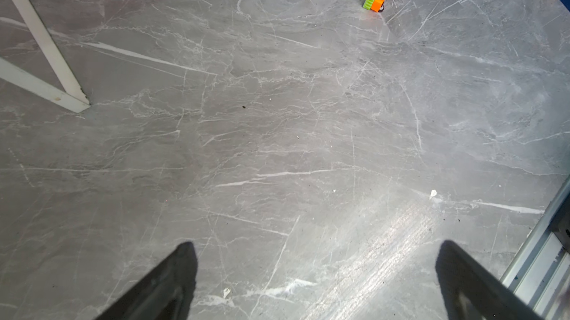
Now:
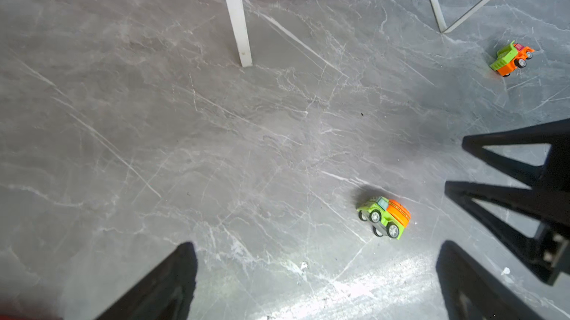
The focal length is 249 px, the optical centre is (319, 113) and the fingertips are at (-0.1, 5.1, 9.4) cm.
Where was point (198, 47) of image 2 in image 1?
[10, 112]
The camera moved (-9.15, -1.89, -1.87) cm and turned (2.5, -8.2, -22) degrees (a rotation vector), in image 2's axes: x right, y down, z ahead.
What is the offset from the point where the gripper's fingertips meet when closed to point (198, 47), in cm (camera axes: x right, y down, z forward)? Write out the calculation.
Match in image 1: (10, 112)
Lens distortion: small
Without the rotation = (10, 112) rotated by (-2.5, 8.2, 22) degrees = (105, 29)
Parallax in x = 105 − 198 = -93 px
Pixels from centre = 105 − 319 = -214 px
Depth = (focal length × move right − pixels from centre × move ahead) ÷ parallax = (249 × (-9.15) − (-214) × (-1.87)) ÷ (-93) = (-2278.35 − 400.18) ÷ (-93) = -2678.53 ÷ (-93) = 28.8 cm
Right of the camera ≈ -13.9 cm
Down from the camera ≈ -7.2 cm
Offset = (right, down, depth) − fingertips = (-13.9, -7.2, 28.8) − (-0.1, 5.1, 9.4) = (-13.8, -12.3, 19.4) cm
Is that point where the fingertips would close? no
